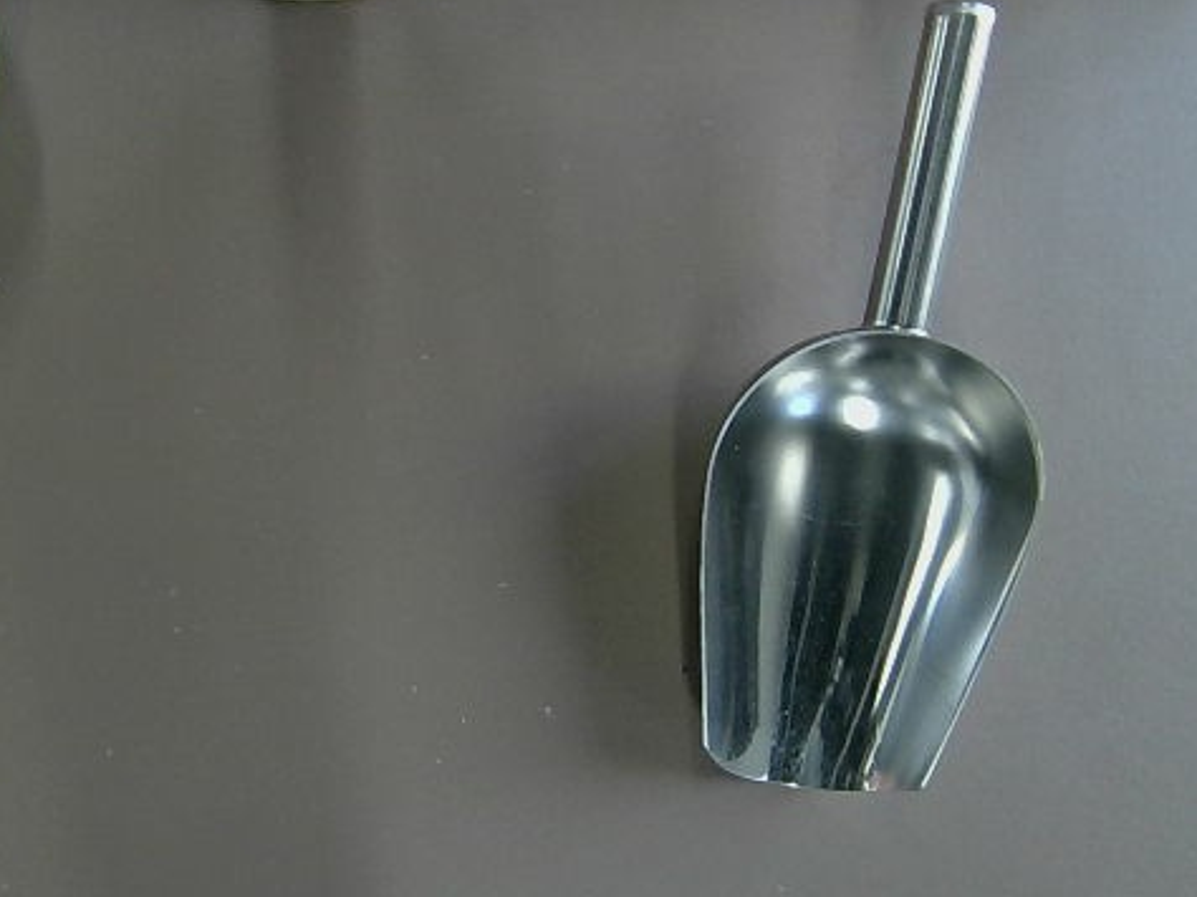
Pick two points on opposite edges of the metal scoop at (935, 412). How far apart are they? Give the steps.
Physical size ≈ 7.9 cm
Edges: (773, 364), (1037, 442)
Size in the image = √((1037 − 773)² + (442 − 364)²) = 275 px
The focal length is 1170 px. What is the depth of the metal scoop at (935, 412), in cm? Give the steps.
Depth = focal length × physical size ÷ size in the image = 1170 × 7.9 ÷ 275 = 33.6 cm
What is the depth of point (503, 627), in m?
0.37
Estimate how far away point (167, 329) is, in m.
0.38
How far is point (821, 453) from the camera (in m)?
0.35
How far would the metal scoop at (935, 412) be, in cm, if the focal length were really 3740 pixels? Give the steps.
Depth = focal length × physical size ÷ size in the image = 3740 × 7.9 ÷ 275 = 107.4 cm
